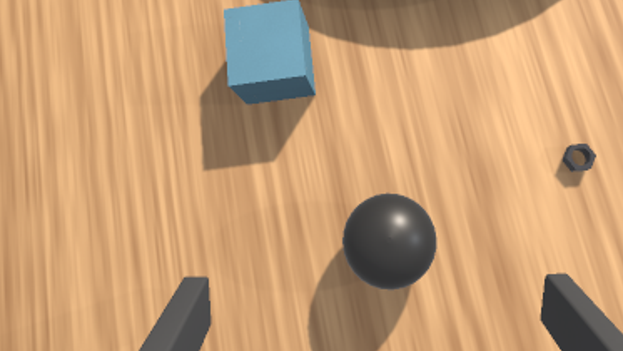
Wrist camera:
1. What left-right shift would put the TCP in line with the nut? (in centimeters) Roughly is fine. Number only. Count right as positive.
8
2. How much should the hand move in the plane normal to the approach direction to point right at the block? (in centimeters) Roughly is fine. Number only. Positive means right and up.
[-3, 5]
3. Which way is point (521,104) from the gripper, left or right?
right
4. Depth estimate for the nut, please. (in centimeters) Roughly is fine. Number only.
18
